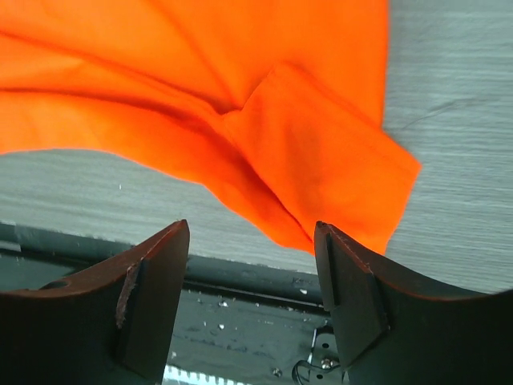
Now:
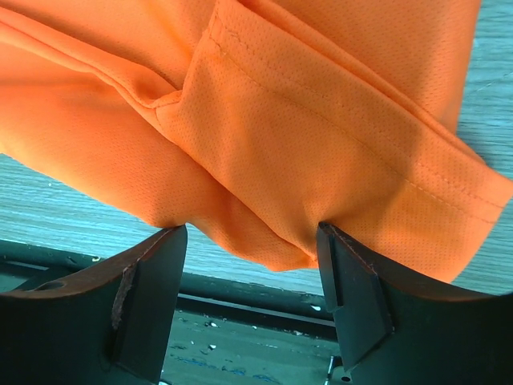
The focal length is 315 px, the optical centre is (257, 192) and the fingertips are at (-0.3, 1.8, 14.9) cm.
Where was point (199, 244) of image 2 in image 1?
[224, 233]
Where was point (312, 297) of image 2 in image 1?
[301, 282]
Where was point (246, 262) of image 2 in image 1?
[257, 245]
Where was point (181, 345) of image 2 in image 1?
[195, 327]
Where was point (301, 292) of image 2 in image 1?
[294, 271]
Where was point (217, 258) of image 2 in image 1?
[235, 244]
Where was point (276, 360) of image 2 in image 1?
[272, 336]
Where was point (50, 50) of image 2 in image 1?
[161, 92]
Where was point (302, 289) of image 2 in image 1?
[295, 269]
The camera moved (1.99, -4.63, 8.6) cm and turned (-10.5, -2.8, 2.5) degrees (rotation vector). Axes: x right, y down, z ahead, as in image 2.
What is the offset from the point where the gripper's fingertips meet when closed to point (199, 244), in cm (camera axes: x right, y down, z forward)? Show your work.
In image 1: (224, 233)
Lens distortion: small
Without the rotation = (224, 233) rotated by (10.5, 2.8, -2.5) degrees = (240, 176)
Disparity in y = 176 − 244 = -68 px
Pixels from centre = 176 − 192 = -16 px
Depth = (focal length × move down − pixels from centre × move ahead) ÷ disparity = (315 × (-4.63) − (-16) × 8.6) ÷ (-68) = (-1458.45 − (-137.6)) ÷ (-68) = -1320.85 ÷ (-68) = 19.4 cm
Right of the camera = (x − centre x) × depth ÷ focal length = (199 − 257) × 19.4 ÷ 315 = -3.6 cm
Down from the camera = (y − centre y) × depth ÷ focal length = (244 − 192) × 19.4 ÷ 315 = 3.2 cm
From the fingertips = (right, down, depth) − fingertips = (-3.6, 3.2, 19.4) − (-0.3, 1.8, 14.9) = (-3.3, 1.4, 4.5) cm
If I closed now, would that point be between the fingertips? no
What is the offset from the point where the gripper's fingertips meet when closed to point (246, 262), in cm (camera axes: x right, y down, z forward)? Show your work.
In image 1: (257, 245)
Lens distortion: small
Without the rotation = (257, 245) rotated by (10.5, 2.8, -2.5) degrees = (273, 186)
Disparity in y = 186 − 262 = -76 px
Pixels from centre = 186 − 192 = -6 px
Depth = (focal length × move down − pixels from centre × move ahead) ÷ disparity = (315 × (-4.63) − (-6) × 8.6) ÷ (-76) = (-1458.45 − (-51.6)) ÷ (-76) = -1406.85 ÷ (-76) = 18.5 cm
Right of the camera = (x − centre x) × depth ÷ focal length = (246 − 257) × 18.5 ÷ 315 = -0.6 cm
Down from the camera = (y − centre y) × depth ÷ focal length = (262 − 192) × 18.5 ÷ 315 = 4.1 cm
From the fingertips = (right, down, depth) − fingertips = (-0.6, 4.1, 18.5) − (-0.3, 1.8, 14.9) = (-0.3, 2.3, 3.6) cm
If I closed now, would that point be between the fingertips? no
